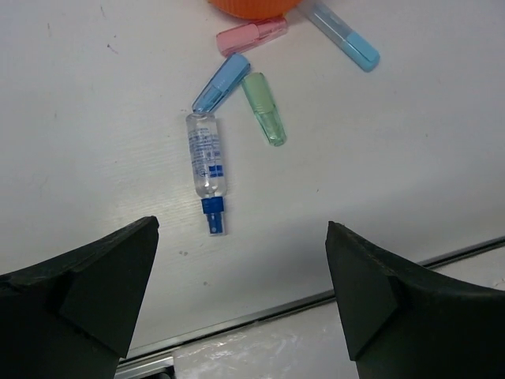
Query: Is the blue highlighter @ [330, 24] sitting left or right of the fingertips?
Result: Right.
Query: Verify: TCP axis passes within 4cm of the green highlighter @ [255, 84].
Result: No.
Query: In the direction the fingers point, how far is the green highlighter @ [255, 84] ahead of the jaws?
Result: About 22.9cm.
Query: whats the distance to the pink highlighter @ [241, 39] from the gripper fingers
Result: About 27.6cm.
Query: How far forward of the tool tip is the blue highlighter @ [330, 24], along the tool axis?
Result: About 29.4cm.
